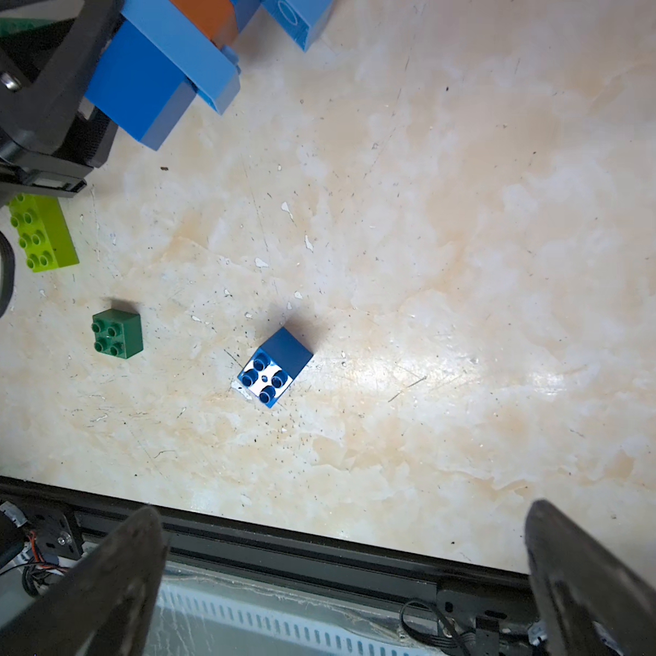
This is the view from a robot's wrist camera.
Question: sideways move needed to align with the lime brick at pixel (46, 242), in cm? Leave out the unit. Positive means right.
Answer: -24.4

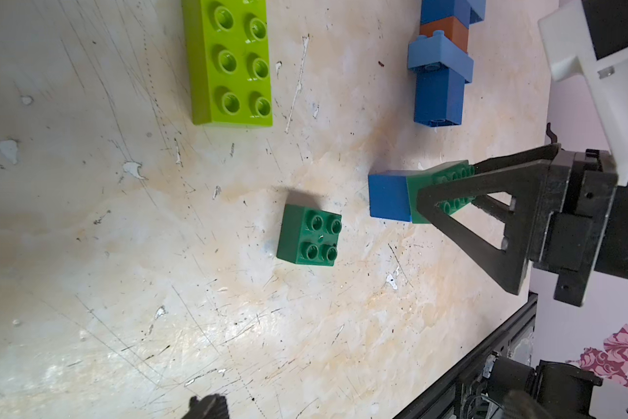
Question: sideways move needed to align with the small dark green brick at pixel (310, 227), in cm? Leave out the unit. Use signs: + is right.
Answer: -2.9

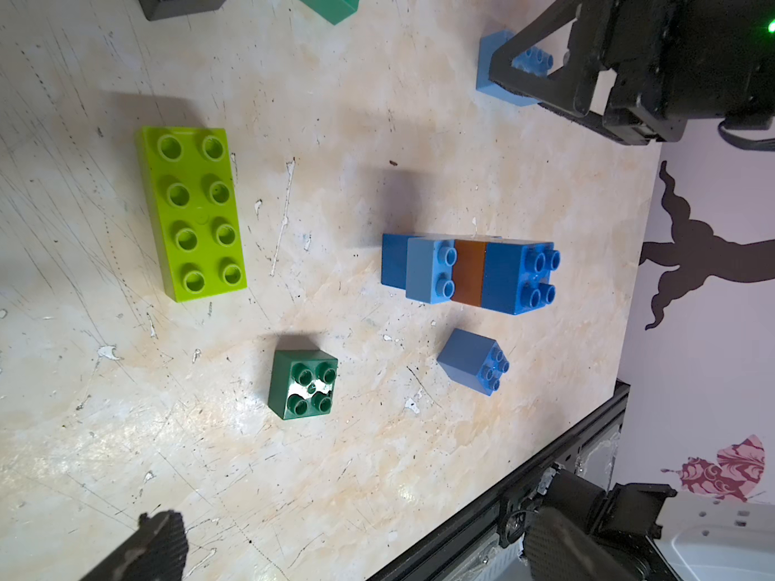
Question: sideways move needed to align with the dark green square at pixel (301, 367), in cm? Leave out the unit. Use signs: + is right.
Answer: -2.7

